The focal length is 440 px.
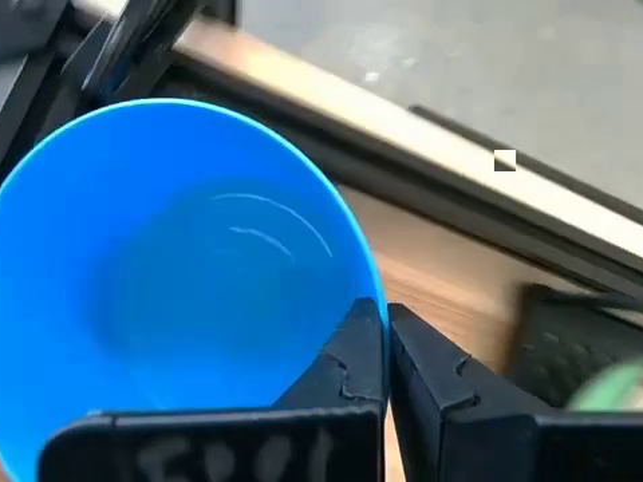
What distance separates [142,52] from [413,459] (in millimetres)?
151

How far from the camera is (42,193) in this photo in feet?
0.40

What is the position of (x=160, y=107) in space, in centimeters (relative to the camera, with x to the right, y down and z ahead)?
(-3.9, -3.2, 10.7)

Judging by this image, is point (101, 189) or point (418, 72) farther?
point (418, 72)

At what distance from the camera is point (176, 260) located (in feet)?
0.50

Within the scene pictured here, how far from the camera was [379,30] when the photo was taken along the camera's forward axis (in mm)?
1076

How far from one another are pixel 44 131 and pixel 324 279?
105 mm

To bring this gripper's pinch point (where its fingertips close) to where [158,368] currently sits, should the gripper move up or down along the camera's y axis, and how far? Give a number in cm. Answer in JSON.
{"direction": "down", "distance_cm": 2.4}

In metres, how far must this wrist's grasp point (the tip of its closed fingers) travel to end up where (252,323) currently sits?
0.06

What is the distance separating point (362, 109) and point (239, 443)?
16.5cm

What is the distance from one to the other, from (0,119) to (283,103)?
9.4 cm

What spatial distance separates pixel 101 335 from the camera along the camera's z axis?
149 mm

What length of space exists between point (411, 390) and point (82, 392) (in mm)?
112

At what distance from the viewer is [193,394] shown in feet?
0.50

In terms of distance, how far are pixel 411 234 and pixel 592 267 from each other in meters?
0.08

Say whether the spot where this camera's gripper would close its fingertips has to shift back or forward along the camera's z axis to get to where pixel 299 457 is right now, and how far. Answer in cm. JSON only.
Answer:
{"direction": "back", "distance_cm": 7.4}

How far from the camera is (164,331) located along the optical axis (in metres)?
0.15

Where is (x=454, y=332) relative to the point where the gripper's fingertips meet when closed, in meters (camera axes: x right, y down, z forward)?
(0.043, 0.021, 0.083)

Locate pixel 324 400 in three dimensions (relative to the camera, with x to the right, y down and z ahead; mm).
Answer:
(1, 22, 61)

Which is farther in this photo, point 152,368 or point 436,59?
point 436,59

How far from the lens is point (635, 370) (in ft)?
0.49

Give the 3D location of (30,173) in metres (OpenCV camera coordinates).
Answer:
(-0.075, -0.017, 0.116)

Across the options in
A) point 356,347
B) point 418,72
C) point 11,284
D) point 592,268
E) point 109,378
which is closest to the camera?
point 356,347

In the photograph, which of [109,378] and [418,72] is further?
[418,72]

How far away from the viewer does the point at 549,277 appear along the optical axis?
0.20 meters

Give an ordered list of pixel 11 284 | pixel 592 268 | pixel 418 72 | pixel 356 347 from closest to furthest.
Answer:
pixel 356 347 → pixel 11 284 → pixel 592 268 → pixel 418 72

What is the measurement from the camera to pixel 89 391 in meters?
0.14
